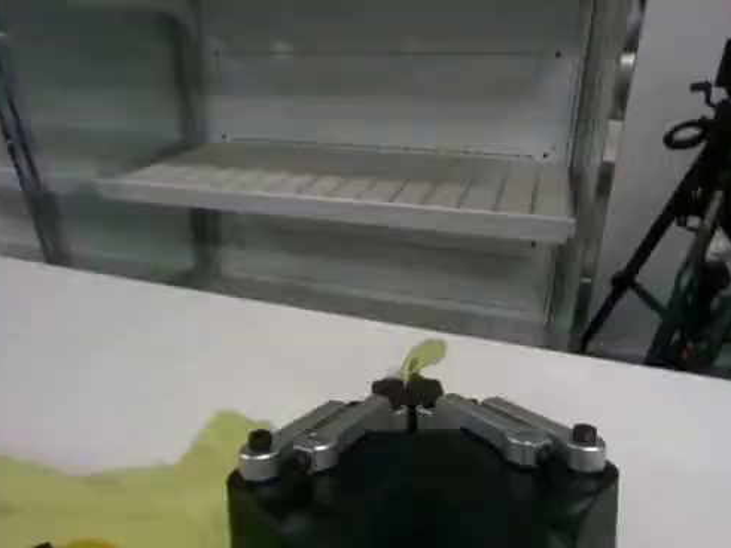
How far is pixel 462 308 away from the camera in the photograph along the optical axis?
118.5cm

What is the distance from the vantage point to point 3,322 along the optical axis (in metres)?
0.380

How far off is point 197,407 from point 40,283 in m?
0.252

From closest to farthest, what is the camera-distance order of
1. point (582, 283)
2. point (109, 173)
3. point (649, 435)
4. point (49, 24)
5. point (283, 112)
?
point (649, 435), point (582, 283), point (49, 24), point (109, 173), point (283, 112)

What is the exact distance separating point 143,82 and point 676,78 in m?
1.145

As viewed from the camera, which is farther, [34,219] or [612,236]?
[612,236]

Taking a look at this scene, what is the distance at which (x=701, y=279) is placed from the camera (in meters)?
0.738

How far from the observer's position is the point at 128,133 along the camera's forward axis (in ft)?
3.569

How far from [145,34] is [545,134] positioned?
0.884 metres

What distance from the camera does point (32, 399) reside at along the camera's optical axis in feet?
0.970

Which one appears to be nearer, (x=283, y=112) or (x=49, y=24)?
(x=49, y=24)

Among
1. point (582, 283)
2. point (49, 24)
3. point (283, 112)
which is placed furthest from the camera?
point (283, 112)

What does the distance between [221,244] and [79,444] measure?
1.159m

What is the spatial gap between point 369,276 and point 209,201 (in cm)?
46.7

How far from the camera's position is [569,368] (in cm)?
30.2

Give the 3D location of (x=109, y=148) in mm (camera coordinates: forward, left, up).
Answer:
(1047, 526, 258)

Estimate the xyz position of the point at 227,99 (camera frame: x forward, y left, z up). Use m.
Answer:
(1.235, 0.337, 0.427)

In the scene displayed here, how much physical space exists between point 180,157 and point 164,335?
0.920 metres

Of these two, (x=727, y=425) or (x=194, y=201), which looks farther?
(x=194, y=201)

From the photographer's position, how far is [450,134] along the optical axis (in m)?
1.076

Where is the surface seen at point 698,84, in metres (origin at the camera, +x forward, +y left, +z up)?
(0.760, -0.536, 0.305)

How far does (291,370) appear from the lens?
1.025 ft

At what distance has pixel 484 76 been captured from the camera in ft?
3.294
